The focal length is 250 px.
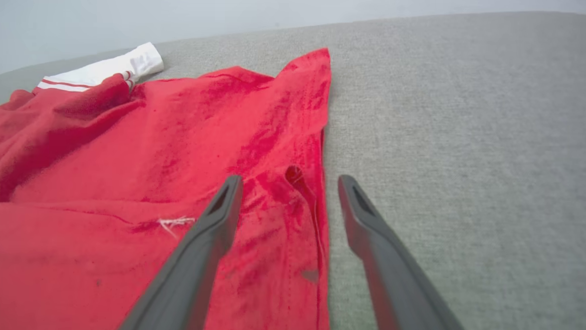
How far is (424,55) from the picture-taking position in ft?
0.743

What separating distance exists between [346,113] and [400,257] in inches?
5.15

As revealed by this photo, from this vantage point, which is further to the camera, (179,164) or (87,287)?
(179,164)

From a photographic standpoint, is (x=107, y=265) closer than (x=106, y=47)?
Yes

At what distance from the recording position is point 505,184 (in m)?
0.133

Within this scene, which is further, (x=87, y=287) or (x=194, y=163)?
(x=194, y=163)

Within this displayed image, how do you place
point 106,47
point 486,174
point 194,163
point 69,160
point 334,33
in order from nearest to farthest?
point 486,174 → point 194,163 → point 69,160 → point 334,33 → point 106,47

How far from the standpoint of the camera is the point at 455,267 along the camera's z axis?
4.40 inches

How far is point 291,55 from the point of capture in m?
0.257

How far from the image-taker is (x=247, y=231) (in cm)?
13.2

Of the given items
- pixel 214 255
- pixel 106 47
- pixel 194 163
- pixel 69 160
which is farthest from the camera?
pixel 106 47

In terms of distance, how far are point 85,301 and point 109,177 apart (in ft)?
0.274

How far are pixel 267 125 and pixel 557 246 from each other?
0.555ft

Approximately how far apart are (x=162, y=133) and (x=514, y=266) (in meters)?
0.223

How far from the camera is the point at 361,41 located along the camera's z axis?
0.262 meters

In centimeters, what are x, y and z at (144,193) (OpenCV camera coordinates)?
(-9.7, 1.8, 15.7)

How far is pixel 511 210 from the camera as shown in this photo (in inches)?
4.89

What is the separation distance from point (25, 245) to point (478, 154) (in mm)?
288

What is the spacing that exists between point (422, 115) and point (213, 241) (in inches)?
6.39

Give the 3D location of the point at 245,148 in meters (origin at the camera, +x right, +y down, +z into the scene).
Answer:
(-0.032, -0.011, 0.163)

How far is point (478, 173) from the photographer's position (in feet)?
0.457

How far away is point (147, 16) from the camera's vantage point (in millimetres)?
502

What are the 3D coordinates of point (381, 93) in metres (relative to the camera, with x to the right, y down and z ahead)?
(0.069, -0.056, 0.194)
